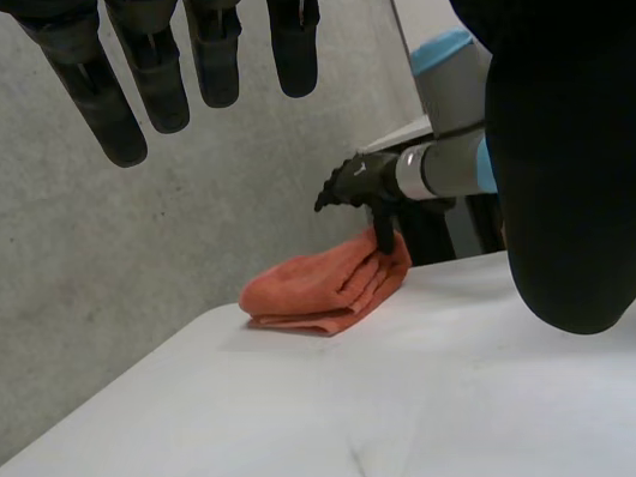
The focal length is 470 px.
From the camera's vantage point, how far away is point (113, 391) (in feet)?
2.262

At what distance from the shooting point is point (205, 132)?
106.3cm

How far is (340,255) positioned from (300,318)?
4.04 inches

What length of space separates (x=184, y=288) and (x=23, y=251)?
30.8 cm

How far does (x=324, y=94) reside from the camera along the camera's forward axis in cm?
164.0

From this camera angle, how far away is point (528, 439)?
0.316 m

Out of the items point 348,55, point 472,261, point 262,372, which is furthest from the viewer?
point 348,55

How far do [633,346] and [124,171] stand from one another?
79.3 centimetres

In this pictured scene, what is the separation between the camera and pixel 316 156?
1497 millimetres

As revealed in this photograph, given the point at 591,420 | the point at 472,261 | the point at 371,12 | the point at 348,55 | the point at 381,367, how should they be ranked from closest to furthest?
1. the point at 591,420
2. the point at 381,367
3. the point at 472,261
4. the point at 348,55
5. the point at 371,12

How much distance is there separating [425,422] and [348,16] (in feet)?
6.340

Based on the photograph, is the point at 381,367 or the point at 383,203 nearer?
the point at 381,367

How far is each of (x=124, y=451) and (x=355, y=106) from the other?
159.3cm

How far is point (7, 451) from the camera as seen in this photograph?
0.588 m

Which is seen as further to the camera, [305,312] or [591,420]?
[305,312]

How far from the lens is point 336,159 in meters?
1.622

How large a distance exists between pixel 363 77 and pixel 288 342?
161.1 centimetres

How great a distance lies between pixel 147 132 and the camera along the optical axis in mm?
912

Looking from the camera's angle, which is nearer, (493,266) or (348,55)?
(493,266)

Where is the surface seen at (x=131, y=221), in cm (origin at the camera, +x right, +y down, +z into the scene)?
(-33.5, -3.1, 83.7)

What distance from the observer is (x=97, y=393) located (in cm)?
70.4

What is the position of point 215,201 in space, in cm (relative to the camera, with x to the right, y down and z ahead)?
(-22.7, -8.1, 104.3)

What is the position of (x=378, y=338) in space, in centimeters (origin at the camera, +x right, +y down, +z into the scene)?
(6.9, 11.5, 53.8)
